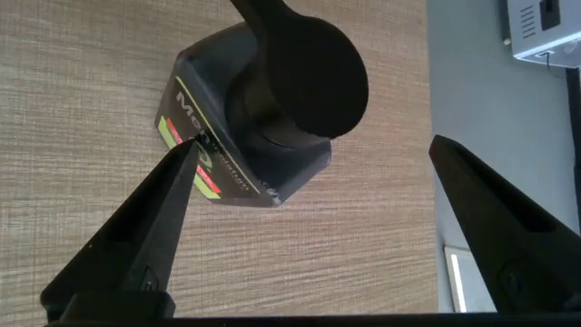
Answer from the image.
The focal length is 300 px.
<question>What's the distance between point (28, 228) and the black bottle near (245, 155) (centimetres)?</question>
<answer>13.5</answer>
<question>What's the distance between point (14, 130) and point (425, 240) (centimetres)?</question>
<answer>31.3</answer>
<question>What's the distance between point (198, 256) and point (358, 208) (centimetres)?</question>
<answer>13.1</answer>
